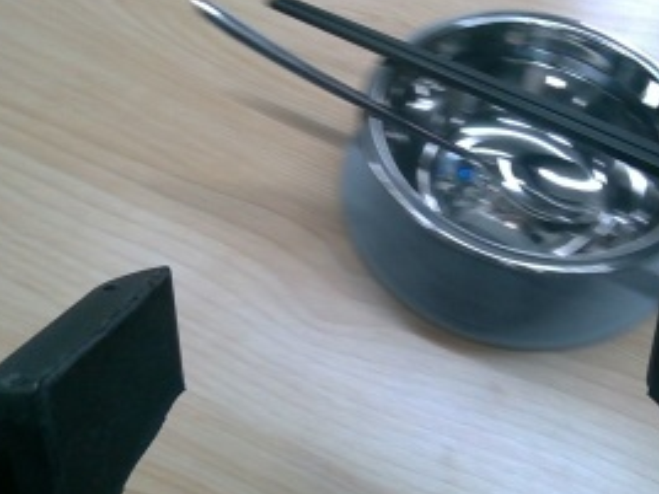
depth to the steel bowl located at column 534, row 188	23.1 centimeters
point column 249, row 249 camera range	23.6 centimeters
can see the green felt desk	false
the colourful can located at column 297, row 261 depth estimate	not visible
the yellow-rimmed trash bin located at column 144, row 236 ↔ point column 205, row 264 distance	not in frame
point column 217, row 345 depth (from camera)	21.3 centimeters
